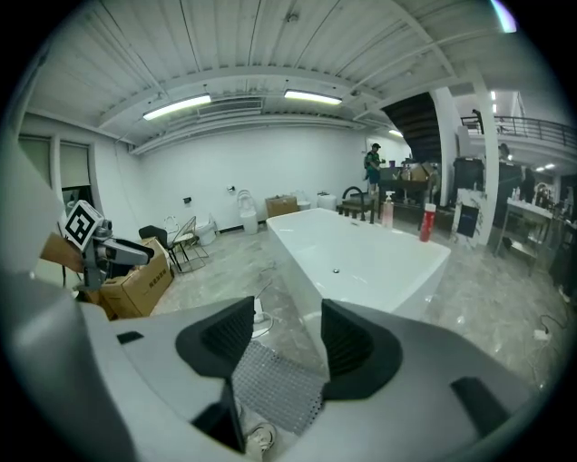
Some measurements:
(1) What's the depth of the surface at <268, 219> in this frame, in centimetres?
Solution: The surface at <268, 219> sits 158.3 centimetres from the camera.
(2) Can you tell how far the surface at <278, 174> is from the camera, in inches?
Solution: The distance between the lens and the surface at <278, 174> is 135.0 inches.
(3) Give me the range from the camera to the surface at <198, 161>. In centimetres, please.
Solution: In camera coordinates, the surface at <198, 161> has a depth of 276.3 centimetres.
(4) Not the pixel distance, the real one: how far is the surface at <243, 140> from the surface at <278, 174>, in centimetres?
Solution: As the crow flies, the surface at <243, 140> to the surface at <278, 174> is 123.5 centimetres.
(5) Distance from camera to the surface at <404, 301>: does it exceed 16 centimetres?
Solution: Yes.
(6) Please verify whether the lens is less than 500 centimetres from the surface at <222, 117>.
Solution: Yes.
